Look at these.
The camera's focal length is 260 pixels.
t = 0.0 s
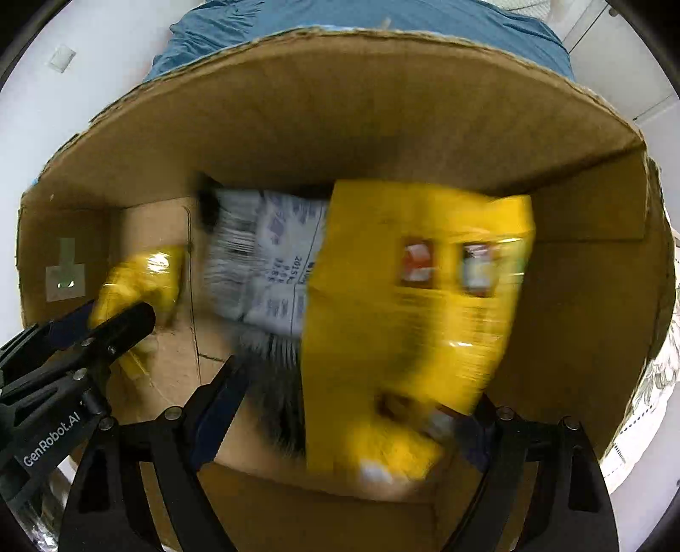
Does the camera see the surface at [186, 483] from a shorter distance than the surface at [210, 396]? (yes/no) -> Yes
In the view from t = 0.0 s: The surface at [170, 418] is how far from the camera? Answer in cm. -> 6.3 cm
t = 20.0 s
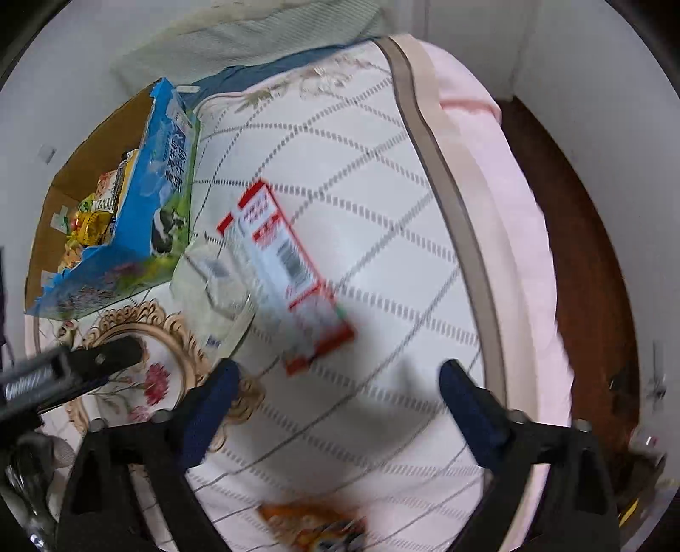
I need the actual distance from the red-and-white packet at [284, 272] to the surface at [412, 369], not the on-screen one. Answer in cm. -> 10.9 cm
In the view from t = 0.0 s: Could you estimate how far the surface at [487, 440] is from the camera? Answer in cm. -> 6.2 cm
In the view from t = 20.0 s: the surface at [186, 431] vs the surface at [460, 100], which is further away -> The surface at [460, 100]
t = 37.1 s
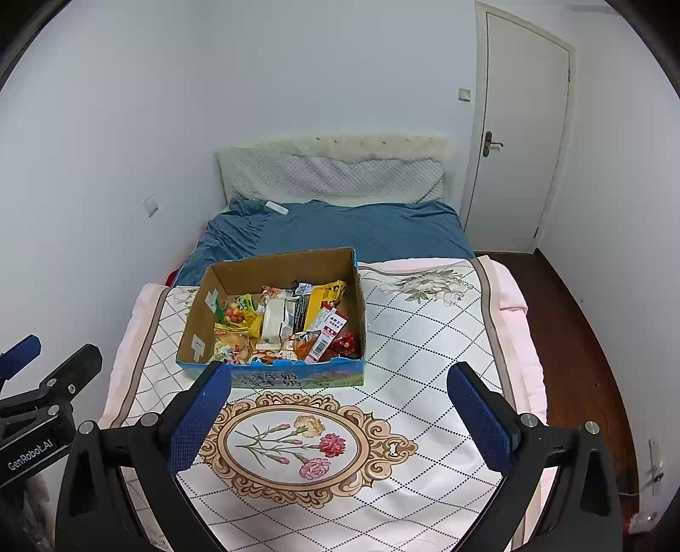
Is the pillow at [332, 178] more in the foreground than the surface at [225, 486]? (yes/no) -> No
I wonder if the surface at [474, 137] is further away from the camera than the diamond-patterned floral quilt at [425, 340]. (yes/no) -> Yes
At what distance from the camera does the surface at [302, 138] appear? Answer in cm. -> 137.8 cm
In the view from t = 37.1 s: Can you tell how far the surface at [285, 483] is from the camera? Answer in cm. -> 30.5 cm
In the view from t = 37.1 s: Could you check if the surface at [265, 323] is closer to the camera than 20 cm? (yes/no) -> No
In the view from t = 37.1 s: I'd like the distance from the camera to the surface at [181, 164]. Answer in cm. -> 109.6 cm
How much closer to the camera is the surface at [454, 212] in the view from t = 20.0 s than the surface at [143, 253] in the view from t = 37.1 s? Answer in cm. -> 70.8 cm
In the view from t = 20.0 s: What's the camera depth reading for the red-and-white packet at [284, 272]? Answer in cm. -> 17.9 cm
